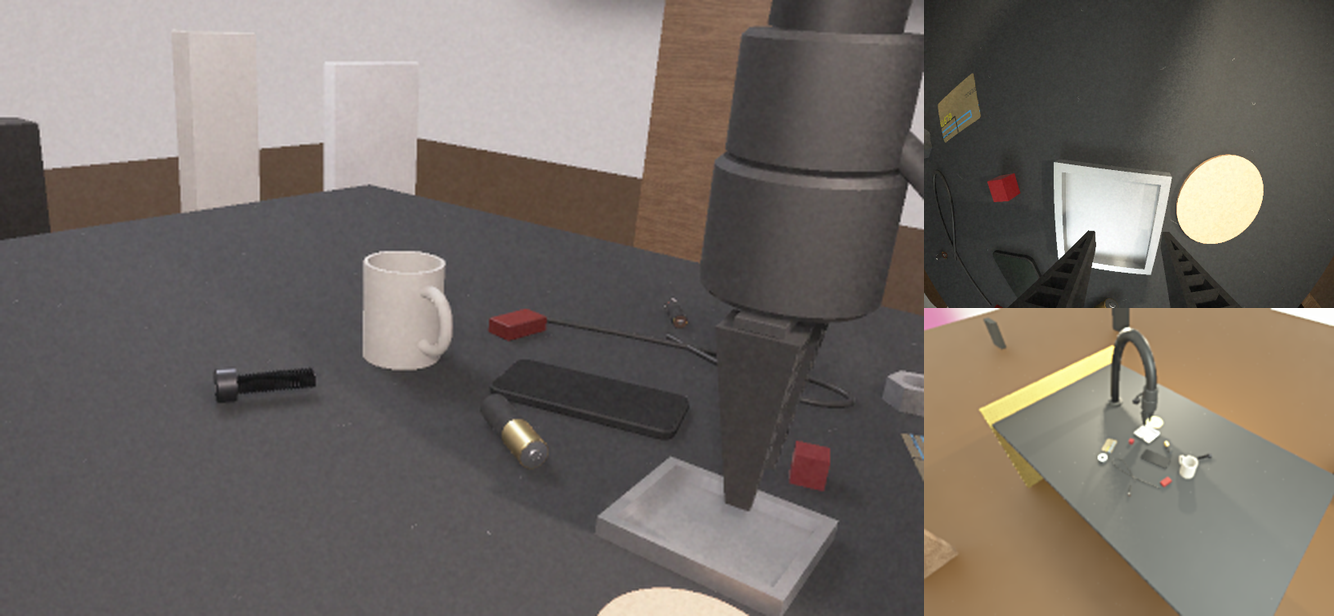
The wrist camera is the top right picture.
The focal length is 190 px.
Input: Looking at this photo, is the battery located at column 942, row 256 farther from the camera than the tray located at column 1111, row 212? Write 1 for yes and 0 for no.
Output: 1
Input: Looking at this photo, is the block located at column 1003, row 187 farther from the camera than the phone located at column 1017, row 270? Write 1 for yes and 0 for no.
Output: 0
Input: Looking at this photo, is point column 1272, row 10 farther from the camera than the card located at column 959, row 108? Write 1 for yes and 0 for no.
Output: 0
Input: Tell me the distance from the viewpoint to the coaster located at column 1219, row 199.
Output: Roughly 15 centimeters.
Input: Now find how far the battery located at column 942, row 256 is from the coaster located at column 1219, row 199.
Output: Roughly 45 centimeters in a straight line.
Input: For the log: distance between the tray located at column 1111, row 212 and the phone located at column 1017, row 270?
Output: It comes to 16 centimeters.
